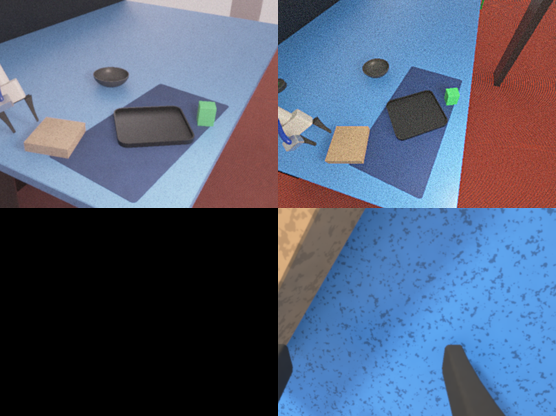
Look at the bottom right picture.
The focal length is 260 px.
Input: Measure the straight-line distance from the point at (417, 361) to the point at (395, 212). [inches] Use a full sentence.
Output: As the crow flies, the point at (417, 361) to the point at (395, 212) is 2.6 in.
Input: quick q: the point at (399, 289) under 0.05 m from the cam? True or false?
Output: False
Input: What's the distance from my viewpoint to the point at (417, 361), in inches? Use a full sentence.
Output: In camera coordinates, the point at (417, 361) has a depth of 4.8 in.
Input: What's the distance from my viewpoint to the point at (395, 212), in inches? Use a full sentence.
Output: The point at (395, 212) lies at roughly 4.5 in from the camera.
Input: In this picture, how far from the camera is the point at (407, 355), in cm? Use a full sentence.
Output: From the lens, the point at (407, 355) is about 12.4 cm away.
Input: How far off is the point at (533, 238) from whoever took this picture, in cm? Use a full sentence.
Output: Looking through the camera, the point at (533, 238) is about 10.4 cm away.
